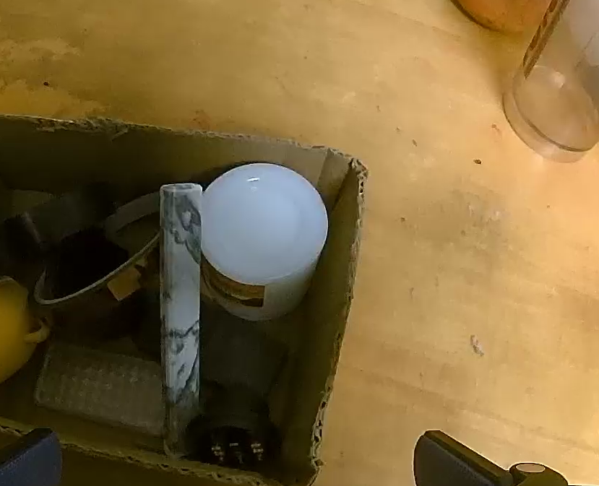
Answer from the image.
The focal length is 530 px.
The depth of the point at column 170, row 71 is 33 cm.
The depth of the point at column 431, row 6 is 39 cm.
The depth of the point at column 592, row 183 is 34 cm.
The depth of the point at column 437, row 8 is 39 cm.
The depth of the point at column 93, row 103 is 32 cm.
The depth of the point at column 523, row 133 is 34 cm.
